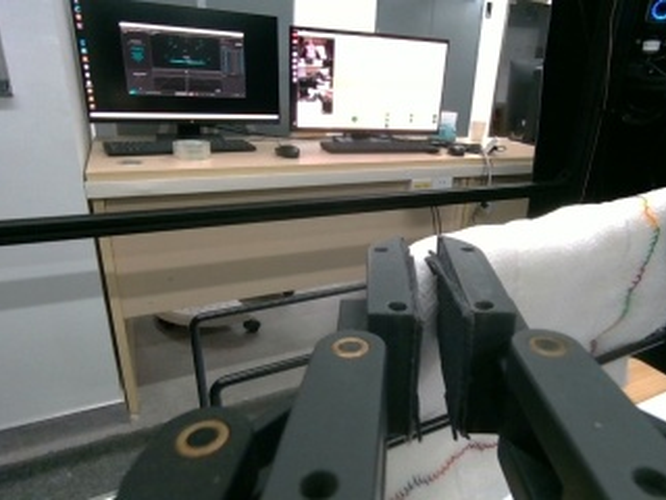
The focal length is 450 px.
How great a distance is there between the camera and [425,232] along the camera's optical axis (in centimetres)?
164.9

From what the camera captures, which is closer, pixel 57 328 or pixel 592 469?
pixel 592 469

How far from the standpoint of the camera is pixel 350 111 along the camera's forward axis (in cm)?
171.4

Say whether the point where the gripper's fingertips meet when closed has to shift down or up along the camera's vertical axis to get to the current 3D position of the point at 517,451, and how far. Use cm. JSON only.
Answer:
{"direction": "down", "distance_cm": 2.4}

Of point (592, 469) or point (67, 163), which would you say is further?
point (67, 163)

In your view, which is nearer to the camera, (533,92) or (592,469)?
(592,469)

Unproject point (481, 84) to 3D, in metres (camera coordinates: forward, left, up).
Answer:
(5.286, -1.796, 1.992)

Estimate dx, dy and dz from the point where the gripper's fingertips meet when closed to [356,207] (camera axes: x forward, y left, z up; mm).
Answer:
(997, -42, 112)

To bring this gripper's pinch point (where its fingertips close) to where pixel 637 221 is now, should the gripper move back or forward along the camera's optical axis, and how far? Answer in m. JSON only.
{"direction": "forward", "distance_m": 0.041}

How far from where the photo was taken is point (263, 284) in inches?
57.60

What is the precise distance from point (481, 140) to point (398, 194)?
3.343 feet

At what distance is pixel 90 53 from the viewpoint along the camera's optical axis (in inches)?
55.31

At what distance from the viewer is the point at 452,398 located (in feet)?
0.275

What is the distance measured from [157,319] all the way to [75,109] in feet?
3.248

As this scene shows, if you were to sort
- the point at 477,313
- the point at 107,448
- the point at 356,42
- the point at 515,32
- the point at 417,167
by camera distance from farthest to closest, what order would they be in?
the point at 515,32 > the point at 356,42 > the point at 417,167 > the point at 107,448 > the point at 477,313

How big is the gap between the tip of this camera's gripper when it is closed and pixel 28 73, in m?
1.189

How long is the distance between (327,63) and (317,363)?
1.703 m

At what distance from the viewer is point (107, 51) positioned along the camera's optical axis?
1419mm

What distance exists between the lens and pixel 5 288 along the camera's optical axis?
115.0cm

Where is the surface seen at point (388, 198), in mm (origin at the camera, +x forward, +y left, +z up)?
(1143, -143, 129)

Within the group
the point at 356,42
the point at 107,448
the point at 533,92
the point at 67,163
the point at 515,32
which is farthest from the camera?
the point at 515,32

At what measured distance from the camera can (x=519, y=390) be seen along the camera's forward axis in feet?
0.206

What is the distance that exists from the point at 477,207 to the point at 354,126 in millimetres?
562

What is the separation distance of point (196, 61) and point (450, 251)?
63.49 inches

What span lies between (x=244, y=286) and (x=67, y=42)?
797 mm

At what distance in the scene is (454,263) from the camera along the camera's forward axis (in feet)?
0.305

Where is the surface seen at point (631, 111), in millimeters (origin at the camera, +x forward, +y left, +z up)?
(1303, -918, 426)
